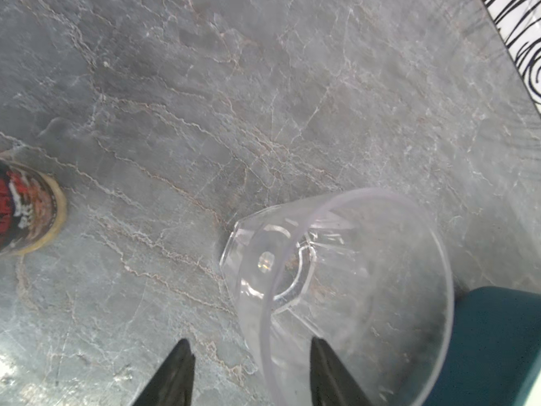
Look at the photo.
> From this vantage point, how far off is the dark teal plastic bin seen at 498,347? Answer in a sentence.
From where the picture was taken, the dark teal plastic bin seen at 498,347 is about 190 mm away.
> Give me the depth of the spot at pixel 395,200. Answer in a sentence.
From where the picture was taken, the spot at pixel 395,200 is about 225 mm away.
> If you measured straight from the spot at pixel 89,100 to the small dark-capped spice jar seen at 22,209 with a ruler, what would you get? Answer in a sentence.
Going straight from the spot at pixel 89,100 to the small dark-capped spice jar seen at 22,209 covers 72 mm.
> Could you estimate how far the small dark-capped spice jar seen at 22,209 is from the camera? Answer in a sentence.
From the viewpoint of this photo, the small dark-capped spice jar seen at 22,209 is 89 mm away.
